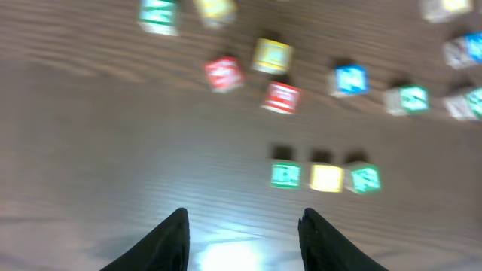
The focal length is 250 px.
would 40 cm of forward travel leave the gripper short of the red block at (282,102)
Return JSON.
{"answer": false}
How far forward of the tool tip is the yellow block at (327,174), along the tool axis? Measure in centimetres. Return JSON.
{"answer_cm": 16.9}
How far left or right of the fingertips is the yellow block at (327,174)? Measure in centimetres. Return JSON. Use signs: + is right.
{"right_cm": 10.0}
